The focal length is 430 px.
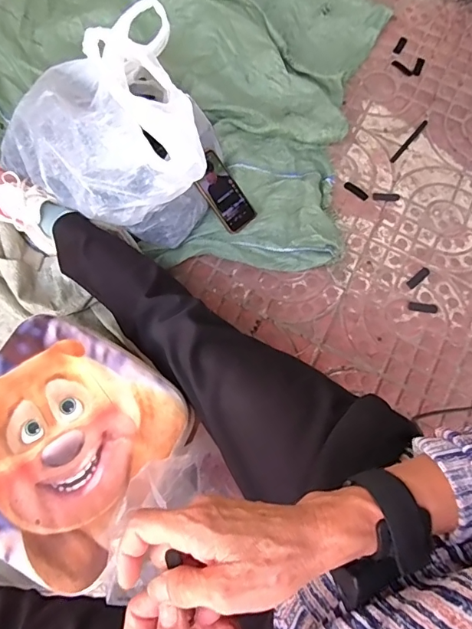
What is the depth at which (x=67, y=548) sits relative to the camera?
0.493m

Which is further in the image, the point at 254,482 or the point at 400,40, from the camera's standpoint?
the point at 400,40

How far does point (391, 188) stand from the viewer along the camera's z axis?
3.075ft

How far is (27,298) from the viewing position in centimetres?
78.3

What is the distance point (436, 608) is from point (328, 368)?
606mm

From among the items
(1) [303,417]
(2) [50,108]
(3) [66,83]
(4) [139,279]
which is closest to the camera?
(1) [303,417]

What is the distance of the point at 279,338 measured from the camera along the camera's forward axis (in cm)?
83.9

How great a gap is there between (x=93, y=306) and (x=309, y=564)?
65.6 centimetres

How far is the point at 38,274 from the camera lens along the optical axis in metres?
0.822

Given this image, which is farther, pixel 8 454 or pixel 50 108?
pixel 50 108

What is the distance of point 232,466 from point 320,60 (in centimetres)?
97.7

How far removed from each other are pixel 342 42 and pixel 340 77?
0.152m

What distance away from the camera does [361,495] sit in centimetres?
27.8

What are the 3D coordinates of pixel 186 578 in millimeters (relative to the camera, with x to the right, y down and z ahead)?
(-29, 154, 259)

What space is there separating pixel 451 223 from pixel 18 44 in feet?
3.472

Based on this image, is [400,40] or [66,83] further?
[400,40]

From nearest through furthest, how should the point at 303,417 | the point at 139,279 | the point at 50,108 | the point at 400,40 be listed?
the point at 303,417 → the point at 139,279 → the point at 50,108 → the point at 400,40

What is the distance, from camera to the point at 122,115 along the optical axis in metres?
0.661

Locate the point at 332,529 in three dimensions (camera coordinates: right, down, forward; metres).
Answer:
(0.056, 0.126, 0.261)

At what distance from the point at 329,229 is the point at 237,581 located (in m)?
0.735

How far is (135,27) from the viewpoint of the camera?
966 millimetres

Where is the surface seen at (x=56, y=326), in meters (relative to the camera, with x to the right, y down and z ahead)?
(-0.232, 0.015, 0.546)

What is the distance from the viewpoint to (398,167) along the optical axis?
37.74 inches
